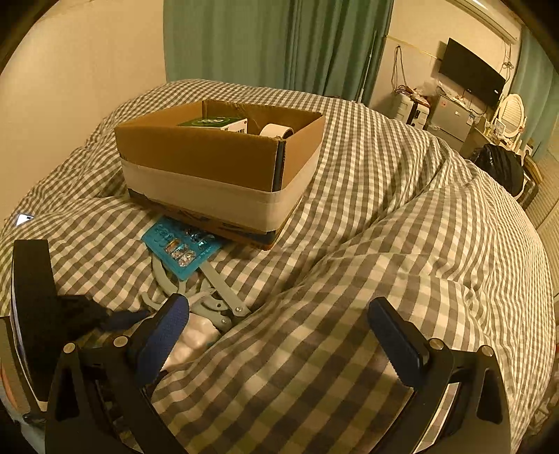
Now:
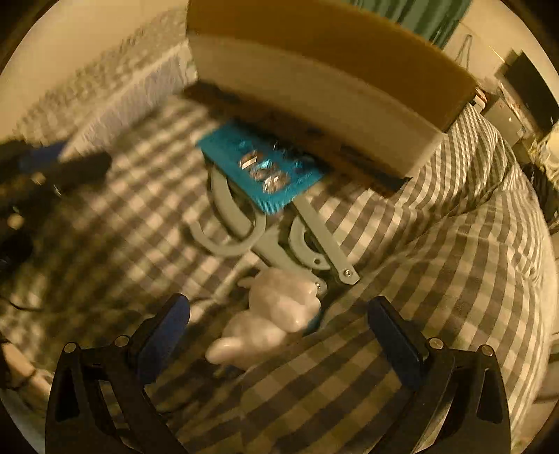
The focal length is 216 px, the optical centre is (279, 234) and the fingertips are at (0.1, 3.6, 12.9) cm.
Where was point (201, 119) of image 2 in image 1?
[143, 220]
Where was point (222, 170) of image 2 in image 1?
[156, 255]
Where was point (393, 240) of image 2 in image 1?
[289, 279]
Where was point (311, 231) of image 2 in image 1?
[213, 286]
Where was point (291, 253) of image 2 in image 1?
[202, 303]
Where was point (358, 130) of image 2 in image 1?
[222, 210]
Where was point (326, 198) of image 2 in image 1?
[228, 261]
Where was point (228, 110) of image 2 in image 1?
[159, 212]
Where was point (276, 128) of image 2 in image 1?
[187, 220]
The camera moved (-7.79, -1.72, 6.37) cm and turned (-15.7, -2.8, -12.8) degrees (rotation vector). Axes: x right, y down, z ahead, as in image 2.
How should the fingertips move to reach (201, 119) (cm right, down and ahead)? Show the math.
In image 1: (143, 220)
Lens distortion: too large to triangulate
Depth by eye ≈ 15.7 cm
Right of the camera ≈ -6.7 cm
Down from the camera ≈ -9.8 cm
From the fingertips = (right, down, depth) − fingertips = (-6.7, -9.8, 15.7) − (0.1, 3.6, 12.9) = (-6.8, -13.4, 2.8) cm
Would the fingertips close on that exact spot? no
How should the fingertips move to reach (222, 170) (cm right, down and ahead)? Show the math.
In image 1: (156, 255)
Lens distortion: too large to triangulate
Depth by eye ≈ 15.0 cm
Right of the camera ≈ -4.2 cm
Down from the camera ≈ -4.7 cm
From the fingertips = (right, down, depth) − fingertips = (-4.2, -4.7, 15.0) − (0.1, 3.6, 12.9) = (-4.3, -8.3, 2.1) cm
Would the fingertips close on that exact spot? no
